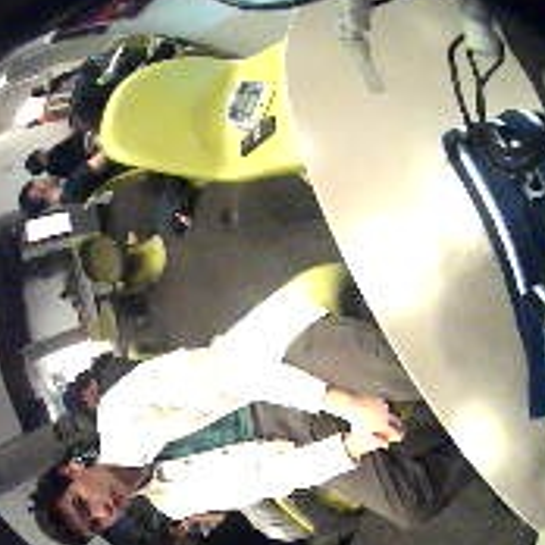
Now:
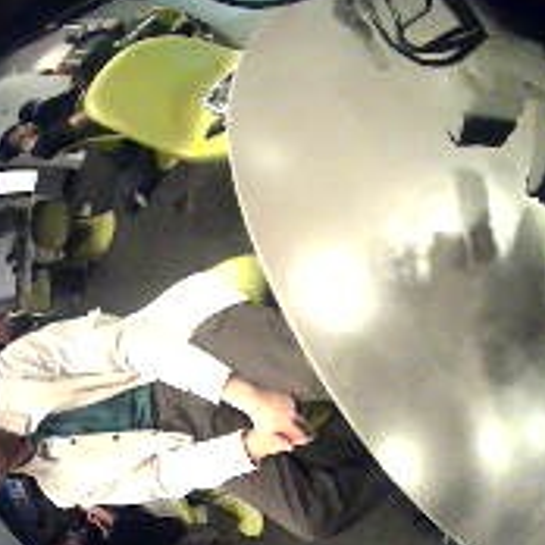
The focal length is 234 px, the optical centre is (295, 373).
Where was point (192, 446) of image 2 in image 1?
[294, 451]
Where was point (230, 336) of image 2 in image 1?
[320, 351]
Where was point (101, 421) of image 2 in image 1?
[210, 441]
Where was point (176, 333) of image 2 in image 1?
[269, 356]
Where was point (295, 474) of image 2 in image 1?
[390, 467]
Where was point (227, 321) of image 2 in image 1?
[314, 337]
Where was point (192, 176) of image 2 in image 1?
[231, 191]
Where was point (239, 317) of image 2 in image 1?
[325, 332]
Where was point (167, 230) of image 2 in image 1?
[218, 244]
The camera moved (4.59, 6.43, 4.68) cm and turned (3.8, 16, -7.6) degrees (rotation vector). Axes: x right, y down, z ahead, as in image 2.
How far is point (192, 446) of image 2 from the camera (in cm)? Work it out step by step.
Same point in image 1: (294, 451)
Lens distortion: too large to triangulate
Depth ≈ 49.9 cm
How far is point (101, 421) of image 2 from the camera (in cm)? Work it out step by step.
Same point in image 1: (210, 441)
Lens distortion: too large to triangulate
Depth ≈ 43.6 cm
